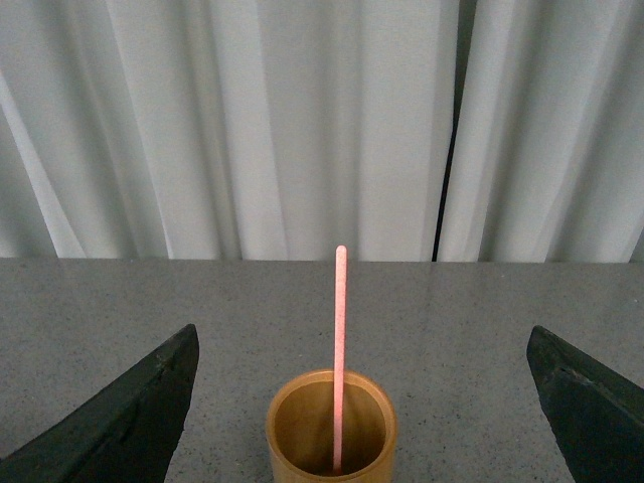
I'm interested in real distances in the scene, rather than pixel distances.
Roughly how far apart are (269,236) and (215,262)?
0.102 m

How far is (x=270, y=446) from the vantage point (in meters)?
0.237

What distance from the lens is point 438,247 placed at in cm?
66.8

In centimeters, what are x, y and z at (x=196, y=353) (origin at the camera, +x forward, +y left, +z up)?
(10.2, 3.2, -2.7)

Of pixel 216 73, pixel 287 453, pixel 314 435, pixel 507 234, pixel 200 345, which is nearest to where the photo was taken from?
pixel 287 453

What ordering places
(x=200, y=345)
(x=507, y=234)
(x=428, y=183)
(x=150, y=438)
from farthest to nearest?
1. (x=507, y=234)
2. (x=428, y=183)
3. (x=200, y=345)
4. (x=150, y=438)

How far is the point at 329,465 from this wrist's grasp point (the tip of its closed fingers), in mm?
265

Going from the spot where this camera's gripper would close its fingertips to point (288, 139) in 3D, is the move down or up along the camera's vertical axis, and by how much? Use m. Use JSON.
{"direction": "up", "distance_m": 0.170}

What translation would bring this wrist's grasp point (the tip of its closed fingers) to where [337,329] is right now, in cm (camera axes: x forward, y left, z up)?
(15.8, -0.2, -3.1)

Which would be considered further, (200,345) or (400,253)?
(400,253)

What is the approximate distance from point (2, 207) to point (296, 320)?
533mm

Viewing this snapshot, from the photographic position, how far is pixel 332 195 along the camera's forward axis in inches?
24.65

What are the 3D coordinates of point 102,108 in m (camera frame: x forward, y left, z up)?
(0.584, 0.325, 0.204)

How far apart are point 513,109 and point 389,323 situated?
345 mm

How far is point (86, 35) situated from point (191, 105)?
0.161m

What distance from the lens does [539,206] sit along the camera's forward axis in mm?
603

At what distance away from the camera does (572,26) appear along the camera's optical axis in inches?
18.93

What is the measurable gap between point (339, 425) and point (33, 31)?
1.880 ft

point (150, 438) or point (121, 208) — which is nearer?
point (150, 438)

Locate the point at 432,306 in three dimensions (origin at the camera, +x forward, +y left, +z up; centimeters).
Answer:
(55.4, -15.2, -8.3)

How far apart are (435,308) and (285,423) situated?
0.334 meters

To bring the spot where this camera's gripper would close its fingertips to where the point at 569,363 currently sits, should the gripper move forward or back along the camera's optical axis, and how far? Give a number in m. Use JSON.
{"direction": "back", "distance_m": 0.017}

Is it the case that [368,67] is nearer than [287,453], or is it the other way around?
[287,453]

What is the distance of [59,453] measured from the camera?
0.061 metres

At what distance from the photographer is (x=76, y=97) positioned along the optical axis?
1.804ft

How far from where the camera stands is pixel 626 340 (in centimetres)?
49.2

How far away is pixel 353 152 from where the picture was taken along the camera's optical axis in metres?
0.589
